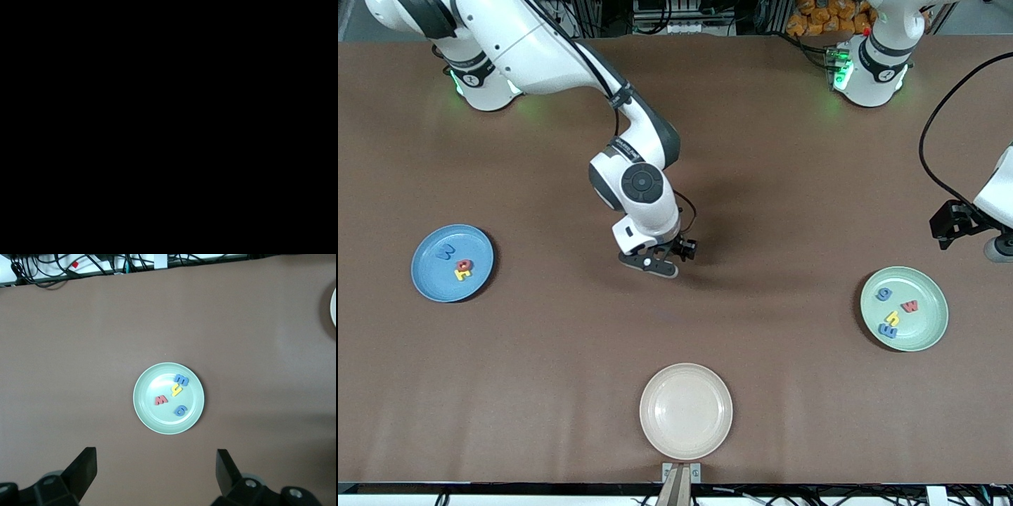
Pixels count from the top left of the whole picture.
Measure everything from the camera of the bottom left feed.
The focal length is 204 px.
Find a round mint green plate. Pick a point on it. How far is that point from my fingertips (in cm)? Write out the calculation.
Where the fingertips would meet: at (156, 459), depth ≈ 16.4 cm
Round mint green plate: at (144, 411), depth ≈ 58.9 cm
Ahead = object depth - fingertip depth = 58.9 - 16.4 = 42.5 cm
Right of the fingertips ≈ -6.2 cm
Down from the fingertips ≈ 2.3 cm
Distance = √(ahead² + right² + down²) = √(42.5² + (-6.2)² + 2.3²) = 43.0 cm
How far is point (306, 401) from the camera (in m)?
0.523
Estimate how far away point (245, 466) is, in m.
0.553
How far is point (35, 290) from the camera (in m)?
0.663
